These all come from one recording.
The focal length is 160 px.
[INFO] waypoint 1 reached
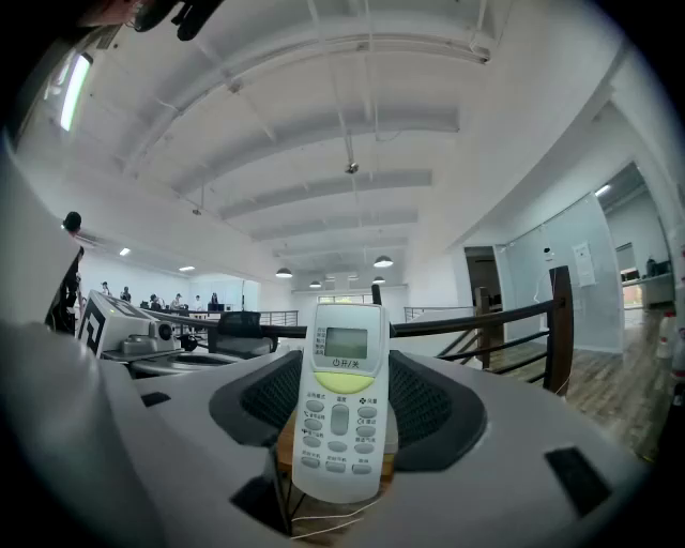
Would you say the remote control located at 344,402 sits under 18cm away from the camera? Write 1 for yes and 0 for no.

1

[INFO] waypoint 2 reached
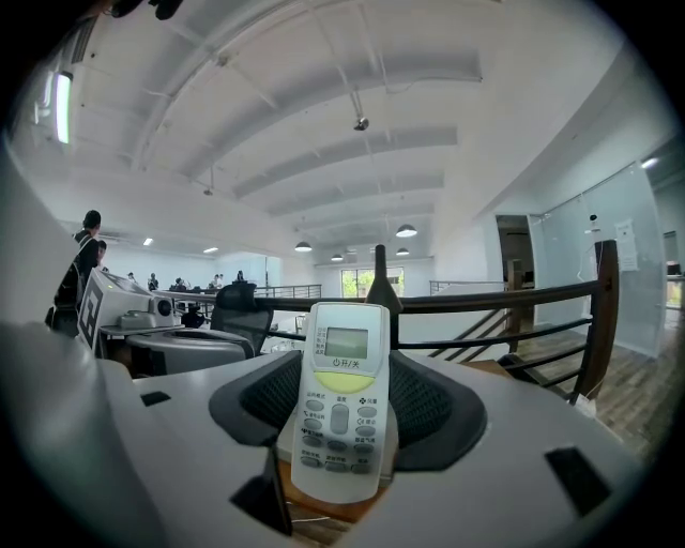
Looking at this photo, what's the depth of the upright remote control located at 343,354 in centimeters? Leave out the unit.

9

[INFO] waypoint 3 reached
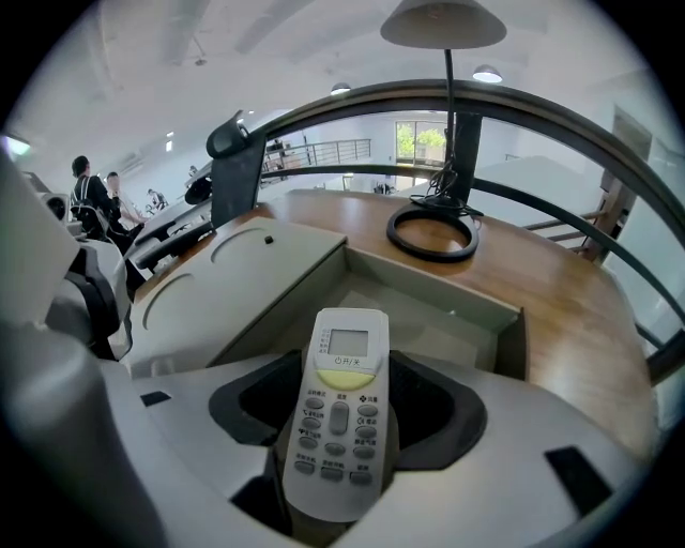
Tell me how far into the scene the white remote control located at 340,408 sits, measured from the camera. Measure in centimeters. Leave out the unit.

7

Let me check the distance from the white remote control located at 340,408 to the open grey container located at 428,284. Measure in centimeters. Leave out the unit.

12

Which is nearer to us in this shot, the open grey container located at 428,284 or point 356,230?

open grey container located at 428,284

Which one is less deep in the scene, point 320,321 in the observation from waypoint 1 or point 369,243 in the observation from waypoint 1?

point 320,321 in the observation from waypoint 1

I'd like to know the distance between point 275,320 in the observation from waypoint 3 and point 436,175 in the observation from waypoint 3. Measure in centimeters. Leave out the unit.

39

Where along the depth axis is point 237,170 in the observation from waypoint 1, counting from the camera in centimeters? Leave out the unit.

243

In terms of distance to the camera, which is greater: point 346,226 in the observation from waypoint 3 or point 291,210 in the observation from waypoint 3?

point 291,210 in the observation from waypoint 3

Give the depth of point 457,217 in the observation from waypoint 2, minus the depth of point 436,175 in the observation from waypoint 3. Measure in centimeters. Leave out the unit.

274

